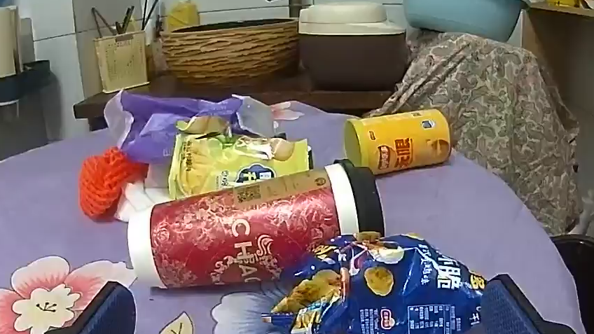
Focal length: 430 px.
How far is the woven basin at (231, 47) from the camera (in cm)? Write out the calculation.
Real size ~ 14.3 cm
Edges: (229, 22), (233, 83)
Size in the image = sqrt((233 - 229)**2 + (83 - 22)**2) = 61 px
Depth = focal length * real size / size in the image = 430 * 14.3 / 61 = 100.8 cm
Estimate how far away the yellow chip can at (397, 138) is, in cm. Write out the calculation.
Real size ~ 6.1 cm
Edges: (394, 114), (401, 169)
Size in the image = sqrt((401 - 394)**2 + (169 - 114)**2) = 55 px
Depth = focal length * real size / size in the image = 430 * 6.1 / 55 = 47.7 cm
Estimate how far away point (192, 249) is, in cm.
28.2
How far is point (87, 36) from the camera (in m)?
1.028
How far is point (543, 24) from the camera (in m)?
1.213
